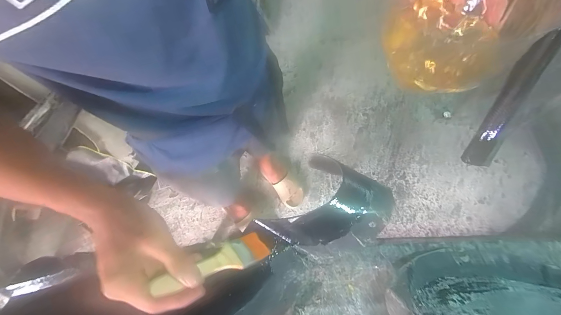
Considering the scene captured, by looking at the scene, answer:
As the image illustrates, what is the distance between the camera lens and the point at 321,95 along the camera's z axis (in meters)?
1.449

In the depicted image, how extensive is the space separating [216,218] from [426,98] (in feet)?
4.422

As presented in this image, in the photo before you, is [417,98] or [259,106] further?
[417,98]

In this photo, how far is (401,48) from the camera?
64.95 inches

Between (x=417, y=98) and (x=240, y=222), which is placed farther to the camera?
(x=417, y=98)

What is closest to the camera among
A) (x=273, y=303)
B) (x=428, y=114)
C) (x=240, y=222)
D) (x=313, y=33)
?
(x=273, y=303)

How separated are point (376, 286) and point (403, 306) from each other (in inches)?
2.11

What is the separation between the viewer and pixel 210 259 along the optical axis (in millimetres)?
290

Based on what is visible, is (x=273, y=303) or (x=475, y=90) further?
(x=475, y=90)

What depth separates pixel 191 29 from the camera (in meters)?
0.248

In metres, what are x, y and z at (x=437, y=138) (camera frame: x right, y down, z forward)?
(0.861, -0.107, 1.325)

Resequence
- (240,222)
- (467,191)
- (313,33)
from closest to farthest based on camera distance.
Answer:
1. (240,222)
2. (467,191)
3. (313,33)

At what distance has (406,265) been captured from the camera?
1.277 ft

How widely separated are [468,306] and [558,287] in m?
0.178

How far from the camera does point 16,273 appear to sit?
0.903 m

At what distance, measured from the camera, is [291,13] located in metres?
1.668

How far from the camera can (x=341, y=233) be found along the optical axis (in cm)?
35.0

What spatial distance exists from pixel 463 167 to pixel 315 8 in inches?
53.23

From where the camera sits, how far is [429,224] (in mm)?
1155

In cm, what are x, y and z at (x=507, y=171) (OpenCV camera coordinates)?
(117.6, 7.2, 124.8)

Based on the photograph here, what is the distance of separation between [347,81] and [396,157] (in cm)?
56.3

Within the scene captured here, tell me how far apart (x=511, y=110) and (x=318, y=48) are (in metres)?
1.170

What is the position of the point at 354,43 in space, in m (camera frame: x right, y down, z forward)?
(0.507, -0.782, 1.654)
